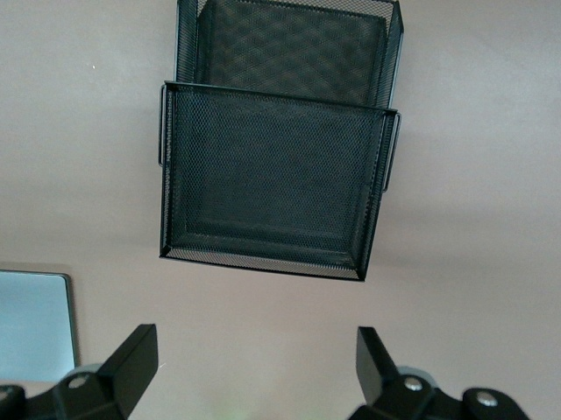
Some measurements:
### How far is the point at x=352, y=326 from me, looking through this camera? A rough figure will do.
59cm

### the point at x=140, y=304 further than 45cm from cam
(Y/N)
Y

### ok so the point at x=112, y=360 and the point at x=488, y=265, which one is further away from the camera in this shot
the point at x=488, y=265

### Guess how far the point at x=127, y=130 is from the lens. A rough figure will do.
52cm

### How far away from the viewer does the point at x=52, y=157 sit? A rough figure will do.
53cm

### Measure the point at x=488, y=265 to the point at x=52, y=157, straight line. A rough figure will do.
73cm

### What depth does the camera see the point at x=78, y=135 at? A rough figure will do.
52cm

